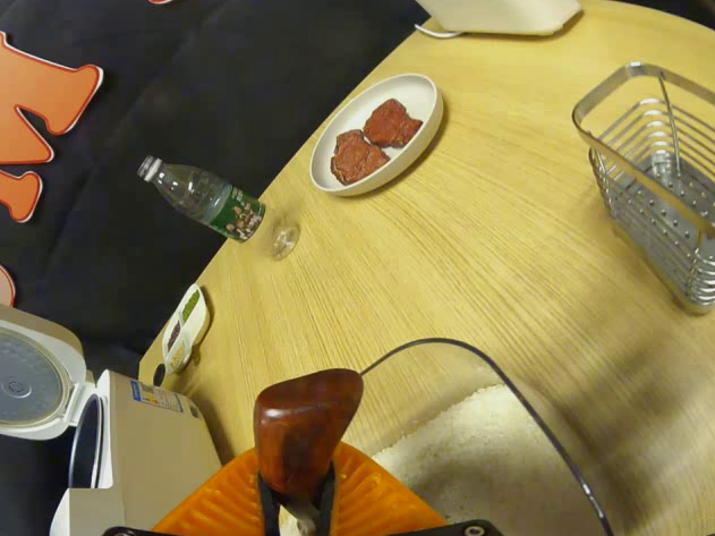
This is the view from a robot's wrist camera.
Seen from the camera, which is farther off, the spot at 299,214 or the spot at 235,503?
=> the spot at 299,214
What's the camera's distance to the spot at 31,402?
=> ~29.9 centimetres
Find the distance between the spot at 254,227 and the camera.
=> ~41.9 centimetres
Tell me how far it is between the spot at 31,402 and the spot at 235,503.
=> ~45.9 centimetres
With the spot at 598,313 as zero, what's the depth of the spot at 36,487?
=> ~38.2 centimetres
